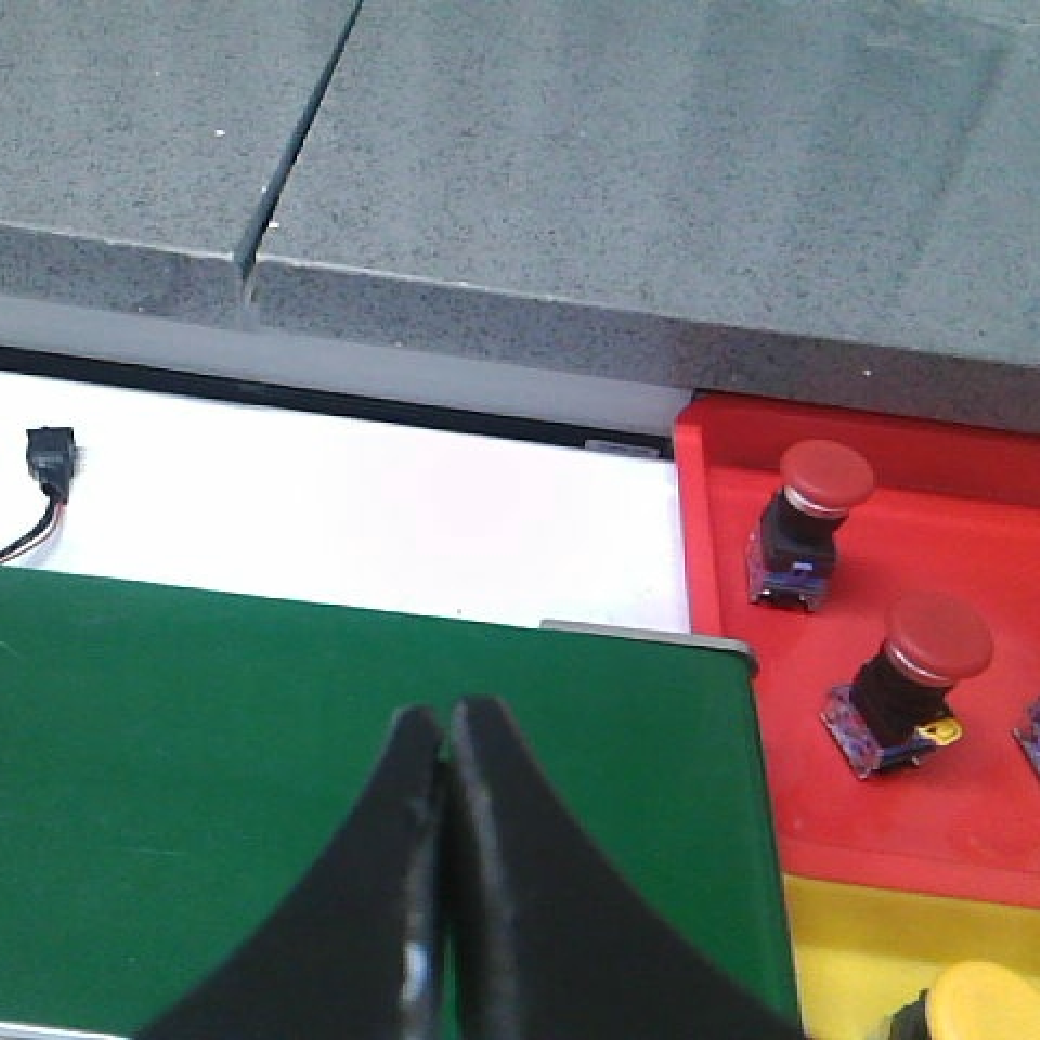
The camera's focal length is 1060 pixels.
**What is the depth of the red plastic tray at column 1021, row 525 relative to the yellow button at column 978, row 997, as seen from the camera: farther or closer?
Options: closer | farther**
farther

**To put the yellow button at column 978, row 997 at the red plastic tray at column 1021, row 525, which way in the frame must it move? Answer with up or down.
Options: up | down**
up

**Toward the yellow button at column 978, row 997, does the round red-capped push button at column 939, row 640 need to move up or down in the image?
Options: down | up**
down

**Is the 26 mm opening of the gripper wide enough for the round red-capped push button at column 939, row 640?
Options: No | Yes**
No

